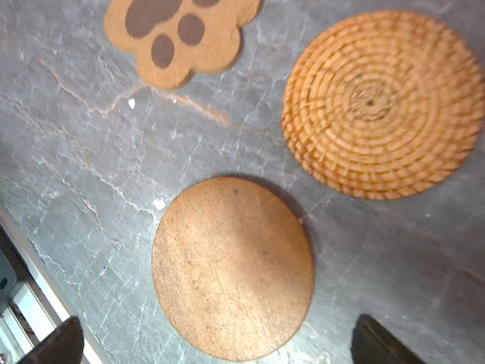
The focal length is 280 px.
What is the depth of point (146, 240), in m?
0.213
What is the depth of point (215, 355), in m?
0.180
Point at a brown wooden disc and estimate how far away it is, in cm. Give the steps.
Position in the image: (233, 267)
Endpoints: (154, 287), (309, 250)
Apparent size = sqrt((309 - 154)^2 + (287 - 250)^2) = 159 px
Real size ≈ 10.8 cm
Distance from the camera = focal length * real size / apparent size = 280 * 10.8 / 159 = 19.0 cm
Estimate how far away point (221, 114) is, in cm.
20.0
